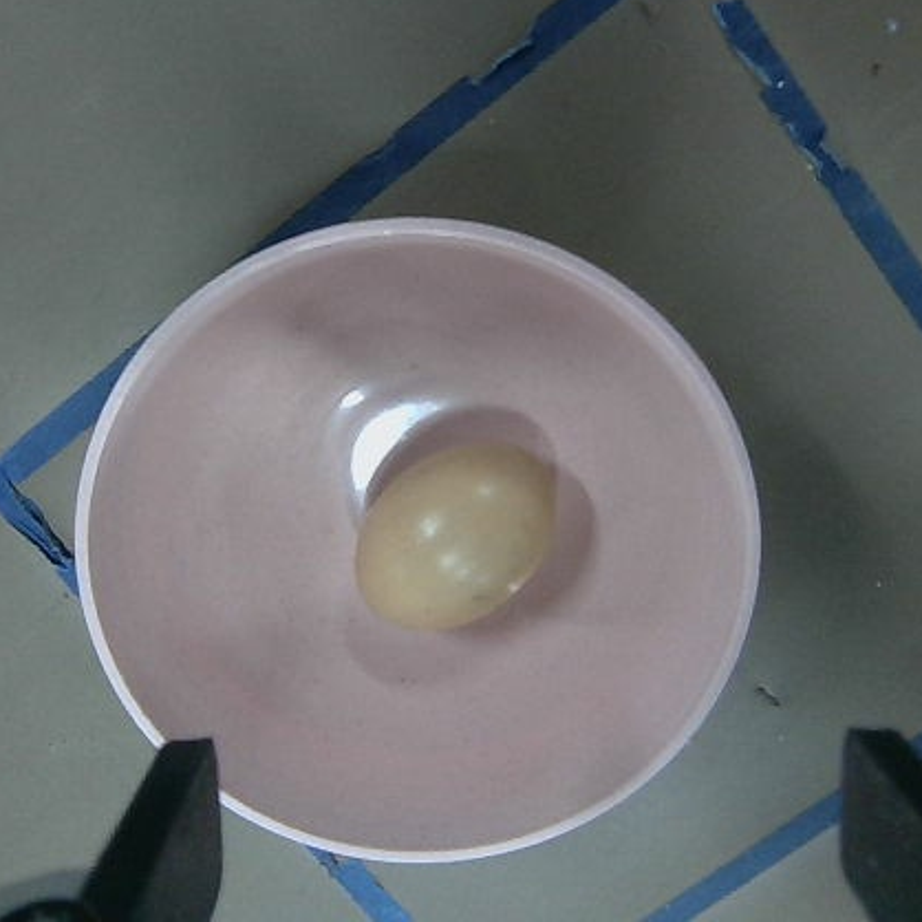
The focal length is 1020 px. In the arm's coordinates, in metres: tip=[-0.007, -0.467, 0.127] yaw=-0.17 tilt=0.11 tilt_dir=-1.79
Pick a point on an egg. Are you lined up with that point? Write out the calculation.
Egg: at (459, 530)
Where the gripper would land: (495, 550)
Error right in the picture ~ -0.008 m
Error up in the picture ~ 0.005 m
Picture right, in the arm's axes = (cos(yaw), sin(yaw)) = (cos(-0.17), sin(-0.17)) = (0.986, -0.169)
Picture up, in the arm's axes = (-sin(yaw), cos(yaw)) = (0.169, 0.986)
Move = error right * picture right + error up * picture up = -0.008 * (0.986, -0.169) + 0.005 * (0.169, 0.986) = (-0.007, 0.006) m
New position = tip + move = (-0.007, -0.467) + (-0.007, 0.006) = (-0.014, -0.461) m
Distance to move = sqrt((-0.007)**2 + 0.006**2) = 0.009 m
Lined up (within 0.02 m)? 0.009 < 0.02, so yes
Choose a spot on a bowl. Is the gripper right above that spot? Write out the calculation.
Bowl: at (356, 349)
Where the gripper would land: (495, 550)
Error right in the picture ~ -0.035 m
Error up in the picture ~ 0.046 m
Picture right, in the arm's axes = (cos(yaw), sin(yaw)) = (cos(-0.17), sin(-0.17)) = (0.986, -0.169)
Picture up, in the arm's axes = (-sin(yaw), cos(yaw)) = (0.169, 0.986)
Move = error right * picture right + error up * picture up = -0.035 * (0.986, -0.169) + 0.046 * (0.169, 0.986) = (-0.027, 0.051) m
New position = tip + move = (-0.007, -0.467) + (-0.027, 0.051) = (-0.034, -0.416) m
Distance to move = sqrt((-0.027)**2 + 0.051**2) = 0.058 m
Lined up (within 0.02 m)? 0.058 >= 0.02, so no
